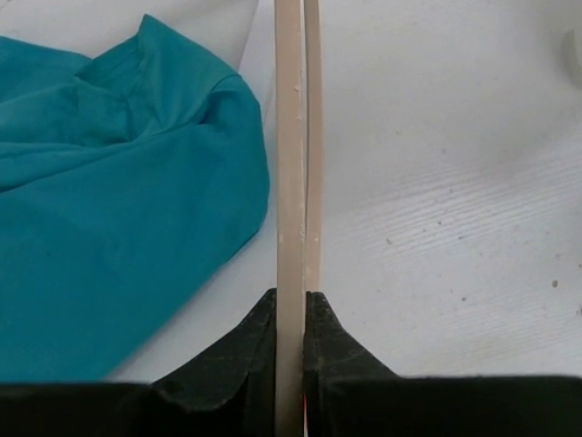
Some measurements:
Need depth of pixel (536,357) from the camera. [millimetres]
332 millimetres or so.
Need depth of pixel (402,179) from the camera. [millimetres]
382 millimetres or so.
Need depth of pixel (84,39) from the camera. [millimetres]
462 millimetres or so.
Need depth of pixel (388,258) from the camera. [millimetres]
367 millimetres or so.
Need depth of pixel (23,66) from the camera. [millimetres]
447 millimetres or so.
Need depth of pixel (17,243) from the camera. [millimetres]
371 millimetres or so.
